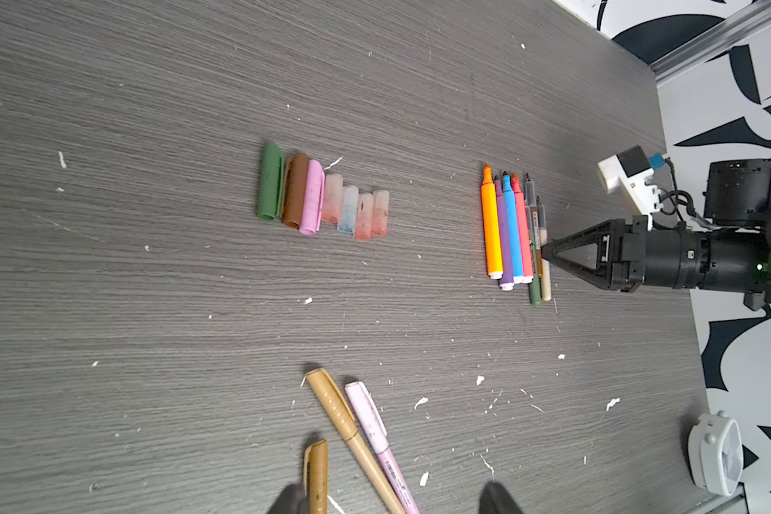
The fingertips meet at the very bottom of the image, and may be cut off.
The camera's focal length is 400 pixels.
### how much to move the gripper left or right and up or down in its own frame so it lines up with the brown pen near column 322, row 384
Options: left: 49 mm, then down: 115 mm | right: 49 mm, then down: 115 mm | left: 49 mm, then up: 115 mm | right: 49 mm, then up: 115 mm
left: 49 mm, then down: 115 mm

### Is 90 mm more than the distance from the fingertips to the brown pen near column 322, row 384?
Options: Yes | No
No

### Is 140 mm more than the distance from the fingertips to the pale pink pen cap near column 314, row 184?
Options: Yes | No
No

